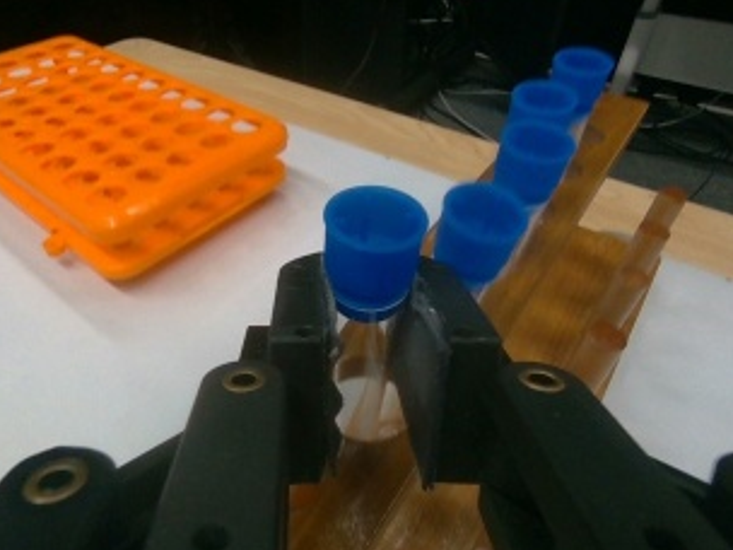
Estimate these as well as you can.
What depth does the camera see the blue-capped tube near column 374, row 256 at, in inches? Digits only.
2.6
What depth does the camera see the surface at column 423, row 350 at, in inches? Digits only.
3.0
What depth does the camera see the surface at column 114, row 63 at, in inches? Digits only.
13.6
What depth does the camera see the surface at column 196, row 305 at, in inches? Digits only.
9.8
What depth does the camera see the surface at column 579, row 474 at, in inches? Digits only.
2.2
What depth does the camera see the surface at column 290, row 10 at, in inches? Digits only.
55.8
whether the surface at column 290, row 235 is farther from the viewer than the surface at column 278, row 457
yes
Estimate the distance that separates the surface at column 290, row 235 and the blue-capped tube near column 374, row 256. (Unit: inches) Digits only.
9.1
